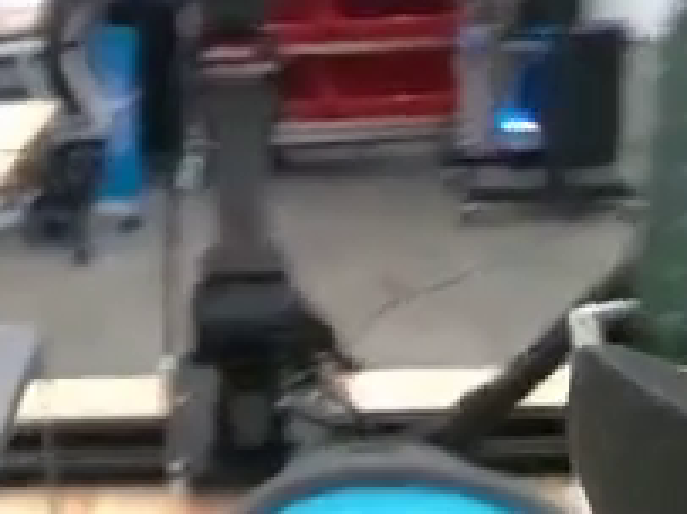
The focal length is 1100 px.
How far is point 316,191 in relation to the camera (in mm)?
4416

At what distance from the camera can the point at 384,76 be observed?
425.9 cm

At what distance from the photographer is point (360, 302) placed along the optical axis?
3325 mm

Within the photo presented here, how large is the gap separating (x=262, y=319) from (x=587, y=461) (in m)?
0.657

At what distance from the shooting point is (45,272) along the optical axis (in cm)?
353.9

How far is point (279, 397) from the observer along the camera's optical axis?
0.811 meters

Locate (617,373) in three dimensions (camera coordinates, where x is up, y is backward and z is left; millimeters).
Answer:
(-10, -106, -24)

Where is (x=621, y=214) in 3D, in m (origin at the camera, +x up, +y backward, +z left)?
(0.155, -4.122, -0.953)

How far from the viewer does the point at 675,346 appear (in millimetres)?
694

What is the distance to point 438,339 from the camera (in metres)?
3.063

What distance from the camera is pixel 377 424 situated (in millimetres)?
841

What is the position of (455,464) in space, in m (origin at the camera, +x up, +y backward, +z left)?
(-0.118, -0.654, -0.060)

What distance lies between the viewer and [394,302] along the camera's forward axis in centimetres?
333.1
